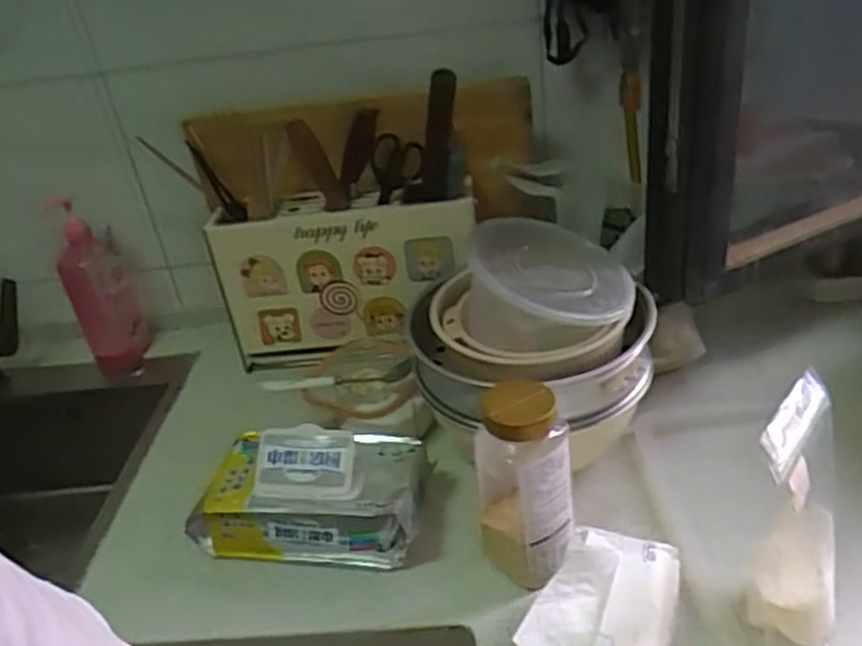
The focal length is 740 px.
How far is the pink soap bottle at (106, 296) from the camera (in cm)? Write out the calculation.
Edges: (61, 197), (133, 370)
Actual span: about 28.0 cm
Span in the image = sqrt((133 - 61)^2 + (370 - 197)^2) = 187 px
Distance = focal length * actual span / span in the image = 740 * 28.0 / 187 = 110.8 cm
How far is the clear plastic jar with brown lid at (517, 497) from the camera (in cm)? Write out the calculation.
Edges: (516, 380), (533, 590)
Actual span: about 19.4 cm
Span in the image = sqrt((533 - 516)^2 + (590 - 380)^2) = 211 px
Distance = focal length * actual span / span in the image = 740 * 19.4 / 211 = 68.0 cm
